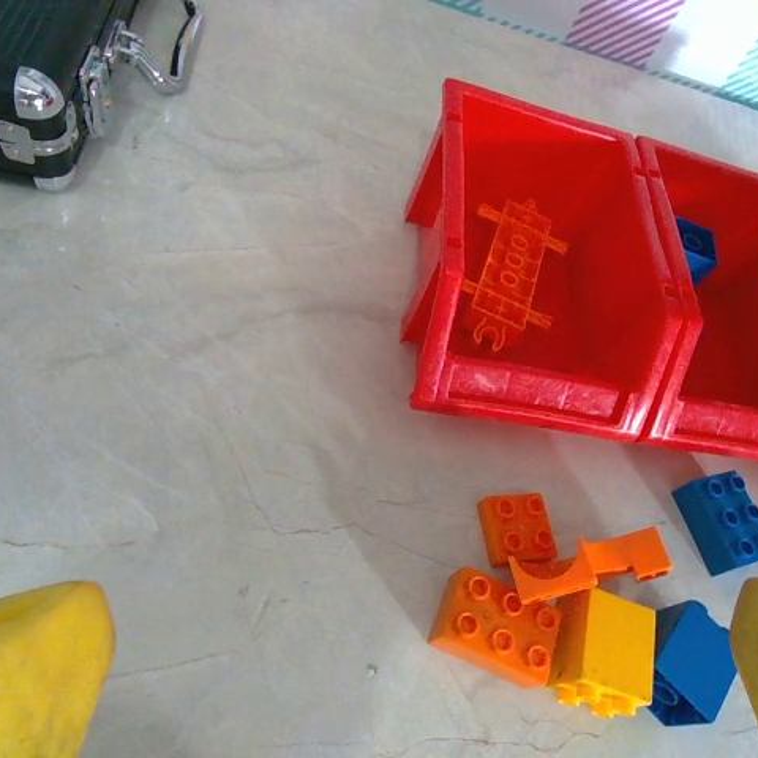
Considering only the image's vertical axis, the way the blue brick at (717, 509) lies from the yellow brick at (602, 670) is up.
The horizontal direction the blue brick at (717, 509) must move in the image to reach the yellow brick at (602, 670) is left.
